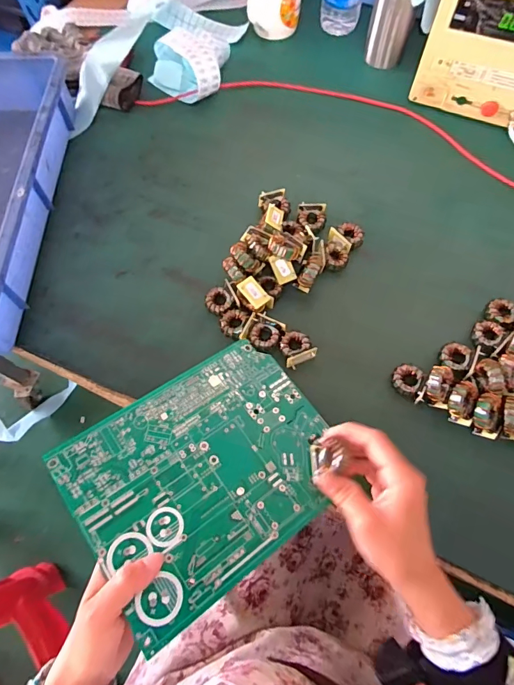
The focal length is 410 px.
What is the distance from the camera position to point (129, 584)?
0.992ft

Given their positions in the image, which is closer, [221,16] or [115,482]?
[115,482]

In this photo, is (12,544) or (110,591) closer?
(110,591)

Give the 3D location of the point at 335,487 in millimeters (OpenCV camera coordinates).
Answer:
(66, 121, 343)

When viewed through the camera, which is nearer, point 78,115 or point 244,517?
point 244,517

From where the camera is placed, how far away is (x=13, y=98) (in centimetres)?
60.0

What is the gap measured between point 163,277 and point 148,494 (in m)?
0.264

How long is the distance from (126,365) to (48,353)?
0.300ft

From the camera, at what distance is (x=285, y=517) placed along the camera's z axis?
35.1 cm

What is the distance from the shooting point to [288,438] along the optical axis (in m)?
0.388

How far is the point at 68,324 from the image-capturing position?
1.567 ft

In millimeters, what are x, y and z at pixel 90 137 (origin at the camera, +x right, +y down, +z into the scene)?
(-241, -298, 594)

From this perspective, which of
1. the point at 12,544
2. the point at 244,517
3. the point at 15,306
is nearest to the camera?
the point at 244,517

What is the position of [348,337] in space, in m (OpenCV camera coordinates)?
(0.107, -0.006, 0.478)

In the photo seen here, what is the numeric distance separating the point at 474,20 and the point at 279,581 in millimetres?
720

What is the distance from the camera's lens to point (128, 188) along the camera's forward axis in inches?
21.94

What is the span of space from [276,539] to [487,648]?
6.54 inches

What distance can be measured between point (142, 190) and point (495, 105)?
0.503m

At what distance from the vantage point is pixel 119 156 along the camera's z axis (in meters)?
0.579

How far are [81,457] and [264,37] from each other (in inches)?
27.25

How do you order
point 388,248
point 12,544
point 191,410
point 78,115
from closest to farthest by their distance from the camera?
1. point 191,410
2. point 388,248
3. point 78,115
4. point 12,544

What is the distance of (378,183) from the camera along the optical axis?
1.809 ft

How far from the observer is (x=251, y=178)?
56.3cm
